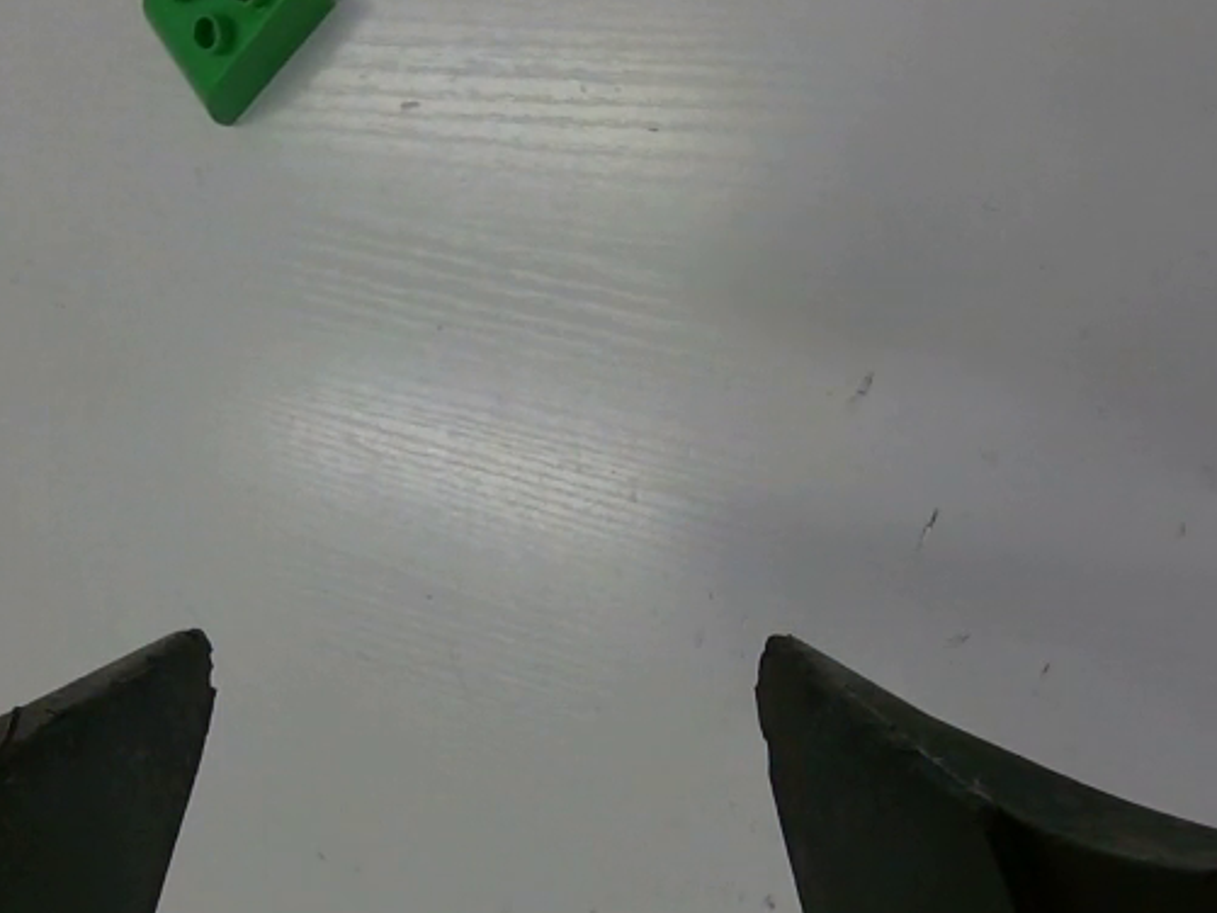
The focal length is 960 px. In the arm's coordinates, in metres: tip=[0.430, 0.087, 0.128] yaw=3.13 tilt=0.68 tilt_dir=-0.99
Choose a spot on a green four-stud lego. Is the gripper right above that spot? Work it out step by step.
Green four-stud lego: pixel (234, 18)
Where the gripper would land: (680, 480)
Gap right in the picture ~ -0.112 m
Gap up in the picture ~ 0.113 m
Picture right, in the arm's axes = (cos(yaw), sin(yaw)) = (cos(3.13), sin(3.13)) = (-1.000, 0.012)
Picture up, in the arm's axes = (-sin(yaw), cos(yaw)) = (-0.012, -1.000)
Move = gap right * picture right + gap up * picture up = -0.112 * (-1.000, 0.012) + 0.113 * (-0.012, -1.000) = (0.111, -0.114) m
Goal = tip + move = (0.430, 0.087) + (0.111, -0.114) = (0.541, -0.027) m
Distance to move = sqrt(0.111**2 + (-0.114)**2) = 0.159 m
Lined up (within 0.02 m)? 0.159 >= 0.02, so no
